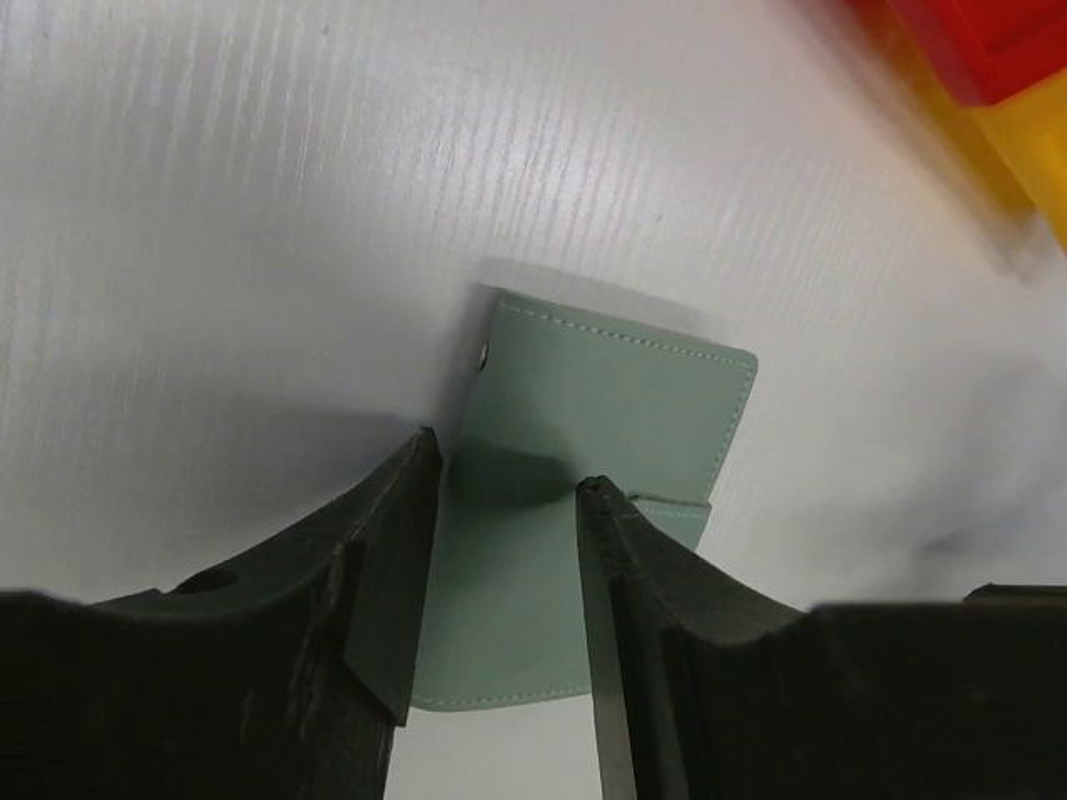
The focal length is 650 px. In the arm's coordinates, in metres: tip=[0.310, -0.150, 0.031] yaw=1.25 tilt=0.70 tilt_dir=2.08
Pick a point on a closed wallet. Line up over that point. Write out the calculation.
Closed wallet: at (611, 415)
Where the gripper would land: (506, 487)
Offset right in the picture ≈ 0.026 m
Offset up in the picture ≈ 0.013 m
Picture right, in the arm's axes = (cos(yaw), sin(yaw)) = (cos(1.25), sin(1.25)) = (0.315, 0.949)
Picture up, in the arm's axes = (-sin(yaw), cos(yaw)) = (-0.949, 0.315)
Move = offset right * picture right + offset up * picture up = 0.026 * (0.315, 0.949) + 0.013 * (-0.949, 0.315) = (-0.004, 0.029) m
New position = tip + move = (0.310, -0.150) + (-0.004, 0.029) = (0.306, -0.121) m
Distance to move = sqrt((-0.004)^2 + 0.029^2) = 0.029 m
Lined up already (within 0.02 m)? 0.029 >= 0.02, so no
